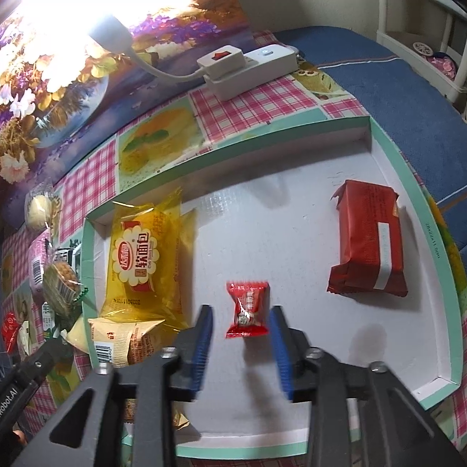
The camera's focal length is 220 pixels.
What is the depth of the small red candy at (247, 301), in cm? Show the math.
Real size ≈ 3.7 cm
Edge pixels: (247, 337), (248, 281)
Apparent size = √((248 − 247)² + (337 − 281)²) = 56 px
Depth = focal length × real size ÷ apparent size = 220 × 3.7 ÷ 56 = 14.5 cm
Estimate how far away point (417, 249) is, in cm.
13.1
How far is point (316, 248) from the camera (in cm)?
15.4
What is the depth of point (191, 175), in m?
0.177
